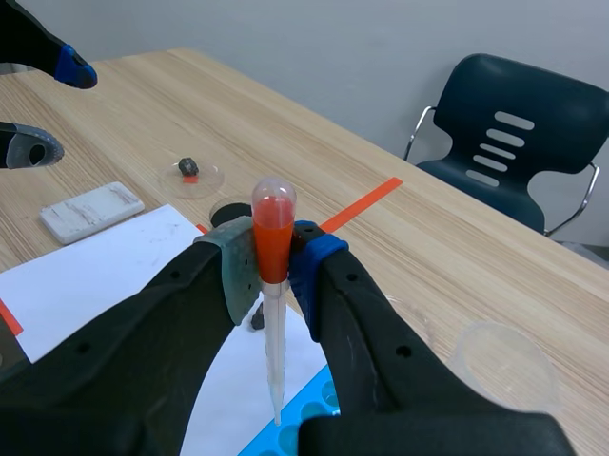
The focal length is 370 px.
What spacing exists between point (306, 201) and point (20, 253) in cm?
35.2

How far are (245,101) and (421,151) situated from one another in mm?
778

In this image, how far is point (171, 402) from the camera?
0.077 metres

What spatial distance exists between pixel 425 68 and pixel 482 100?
0.206 meters

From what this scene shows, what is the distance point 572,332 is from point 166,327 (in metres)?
0.520

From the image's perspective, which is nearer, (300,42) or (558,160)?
(558,160)

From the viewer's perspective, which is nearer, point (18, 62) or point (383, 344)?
point (383, 344)

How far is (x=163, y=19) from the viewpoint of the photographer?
1.210 m

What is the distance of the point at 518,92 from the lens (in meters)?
1.038

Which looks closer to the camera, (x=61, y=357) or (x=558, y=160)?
(x=61, y=357)

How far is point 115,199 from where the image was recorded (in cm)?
47.1

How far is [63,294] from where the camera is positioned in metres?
0.373

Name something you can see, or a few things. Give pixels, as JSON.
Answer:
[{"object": "pipette", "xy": [274, 343]}]

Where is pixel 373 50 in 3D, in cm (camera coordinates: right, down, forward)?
(19.7, -54.9, 115.9)

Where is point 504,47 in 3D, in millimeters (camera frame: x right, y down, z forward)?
(569, -523, 1077)

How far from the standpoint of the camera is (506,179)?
4.016 ft

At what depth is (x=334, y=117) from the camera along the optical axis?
52.64 inches

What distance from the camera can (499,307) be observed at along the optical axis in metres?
0.458
